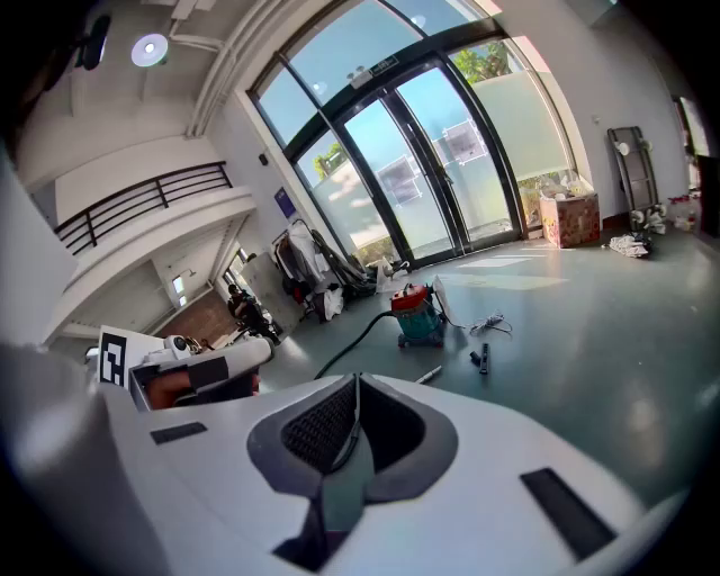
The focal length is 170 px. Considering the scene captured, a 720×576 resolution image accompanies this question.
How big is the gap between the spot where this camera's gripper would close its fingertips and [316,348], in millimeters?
2093

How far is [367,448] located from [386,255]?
2.444 m

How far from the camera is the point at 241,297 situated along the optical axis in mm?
2989

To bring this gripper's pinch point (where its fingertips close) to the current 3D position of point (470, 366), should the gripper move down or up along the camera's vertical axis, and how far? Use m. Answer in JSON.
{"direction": "down", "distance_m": 0.395}

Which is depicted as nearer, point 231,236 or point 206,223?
point 206,223

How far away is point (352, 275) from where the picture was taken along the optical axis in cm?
247.2

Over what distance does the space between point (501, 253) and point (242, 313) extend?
13.889 feet

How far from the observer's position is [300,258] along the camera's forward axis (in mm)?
2344

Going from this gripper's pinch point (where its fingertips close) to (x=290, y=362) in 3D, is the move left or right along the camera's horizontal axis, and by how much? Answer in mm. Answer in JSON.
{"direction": "left", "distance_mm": 872}

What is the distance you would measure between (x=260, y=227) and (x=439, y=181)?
3116 millimetres

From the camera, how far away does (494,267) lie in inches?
60.25

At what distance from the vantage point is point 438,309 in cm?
133.3

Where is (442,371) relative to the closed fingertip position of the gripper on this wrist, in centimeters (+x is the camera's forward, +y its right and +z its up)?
(85.9, 53.6, -45.0)

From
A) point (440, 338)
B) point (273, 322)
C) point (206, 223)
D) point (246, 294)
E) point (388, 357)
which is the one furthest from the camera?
point (273, 322)

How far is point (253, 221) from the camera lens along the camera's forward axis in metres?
2.921

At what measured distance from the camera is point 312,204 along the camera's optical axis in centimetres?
250.8

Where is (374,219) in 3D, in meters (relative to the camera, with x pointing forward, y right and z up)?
(2.397, 0.217, 1.074)

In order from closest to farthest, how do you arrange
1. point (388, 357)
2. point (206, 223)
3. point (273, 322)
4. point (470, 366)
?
point (470, 366), point (388, 357), point (206, 223), point (273, 322)

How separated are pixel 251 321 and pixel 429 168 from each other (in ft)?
12.672

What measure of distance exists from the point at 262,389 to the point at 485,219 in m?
3.446

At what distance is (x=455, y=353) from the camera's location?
102.5 centimetres

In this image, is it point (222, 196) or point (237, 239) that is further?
point (237, 239)

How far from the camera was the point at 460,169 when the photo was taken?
1558 mm

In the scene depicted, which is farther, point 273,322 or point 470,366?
point 273,322

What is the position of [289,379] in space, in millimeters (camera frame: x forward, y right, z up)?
(1697, -771, -964)

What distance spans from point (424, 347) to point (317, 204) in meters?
2.555

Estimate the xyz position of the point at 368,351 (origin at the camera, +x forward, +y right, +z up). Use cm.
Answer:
(151.9, 8.3, -54.2)
